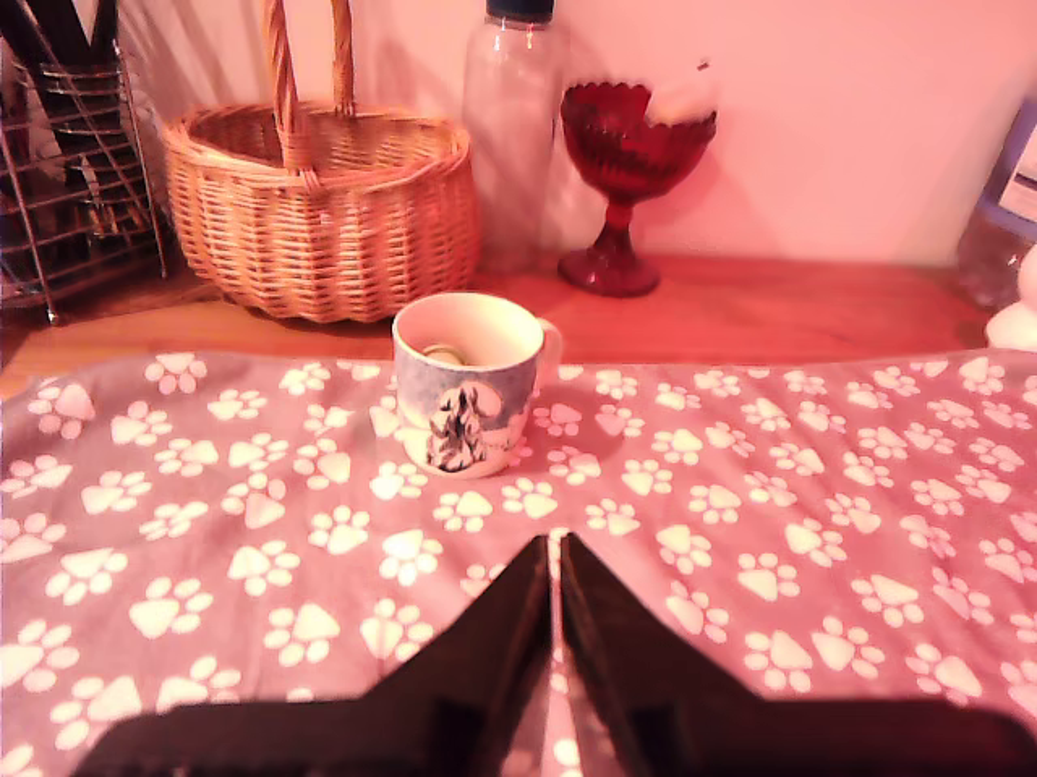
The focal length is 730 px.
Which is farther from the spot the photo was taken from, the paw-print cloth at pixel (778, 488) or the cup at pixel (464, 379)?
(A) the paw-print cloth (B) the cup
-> A
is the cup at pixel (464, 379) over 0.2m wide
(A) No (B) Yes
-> A
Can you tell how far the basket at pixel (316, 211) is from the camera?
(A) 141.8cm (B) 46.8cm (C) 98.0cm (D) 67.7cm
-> B
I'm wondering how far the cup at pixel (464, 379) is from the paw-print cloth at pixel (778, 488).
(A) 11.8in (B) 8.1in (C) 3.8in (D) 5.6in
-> B
